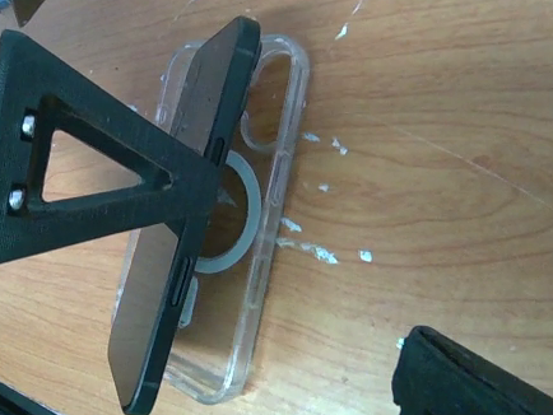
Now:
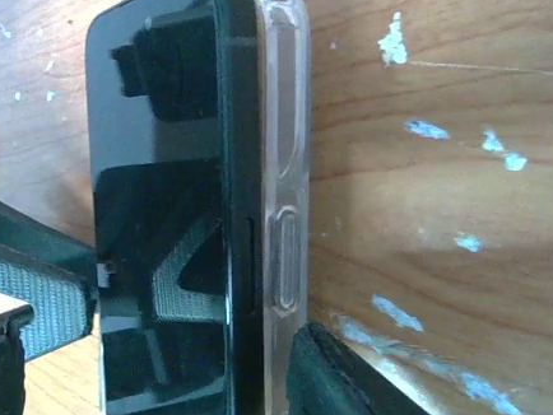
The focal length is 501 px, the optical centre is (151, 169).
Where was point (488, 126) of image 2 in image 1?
[335, 136]
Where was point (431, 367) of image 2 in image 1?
[303, 248]
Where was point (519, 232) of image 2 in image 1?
[342, 181]
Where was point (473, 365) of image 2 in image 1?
[321, 244]
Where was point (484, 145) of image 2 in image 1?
[333, 144]
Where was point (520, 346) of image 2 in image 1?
[339, 231]
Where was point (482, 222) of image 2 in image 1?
[329, 178]
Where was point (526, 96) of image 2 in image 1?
[349, 124]
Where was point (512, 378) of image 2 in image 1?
[335, 246]
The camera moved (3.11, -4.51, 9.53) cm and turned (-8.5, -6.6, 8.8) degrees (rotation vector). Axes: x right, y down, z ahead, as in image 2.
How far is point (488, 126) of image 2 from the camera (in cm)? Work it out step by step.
Same point in image 1: (335, 136)
Lens distortion: too large to triangulate
Depth: about 8.2 cm
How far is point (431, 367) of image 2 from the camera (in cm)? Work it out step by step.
Same point in image 1: (303, 248)
Lens distortion: small
With the camera's turn undone = (303, 248) rotated by (8.5, 6.6, -8.8) degrees = (372, 146)
Disparity in y = 146 - 367 = -221 px
Pixels from centre = 146 - 169 = -23 px
Depth = (focal length * move down - pixels from centre * move ahead) / disparity = (501 * (-4.51) - (-23) * 9.53) / (-221) = (-2259.51 - (-219.19)) / (-221) = -2040.32 / (-221) = 9.2 cm
